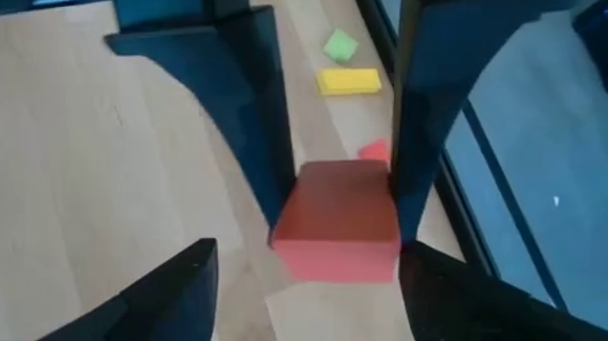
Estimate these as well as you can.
(1) Based on the hand-eye camera, up or down to aim at the light green block located at x=340, y=48?
Solution: Up
(2) how to center the jaws on the red block located at x=337, y=226? left or right, up or down, how much
Use m.
Solution: Right 0.010 meters / up 0.007 meters
(3) The gripper must shift which way to line up with the yellow block located at x=340, y=81, left or right?
Solution: Right
(4) Sideways distance, fingertips to the light green block located at x=340, y=48, in m?
Solution: Right 0.076 meters
(5) What distance along the pointing axis separates the jaws from the red block located at x=337, y=226, in m?
Solution: 0.012 meters
